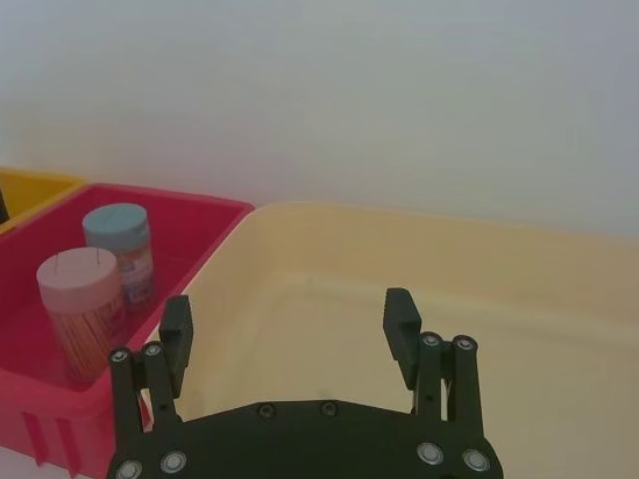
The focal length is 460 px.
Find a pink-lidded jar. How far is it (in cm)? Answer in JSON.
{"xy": [79, 286], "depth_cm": 27.8}
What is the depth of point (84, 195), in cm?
43.9
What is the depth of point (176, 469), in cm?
10.3
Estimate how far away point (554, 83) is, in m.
0.34
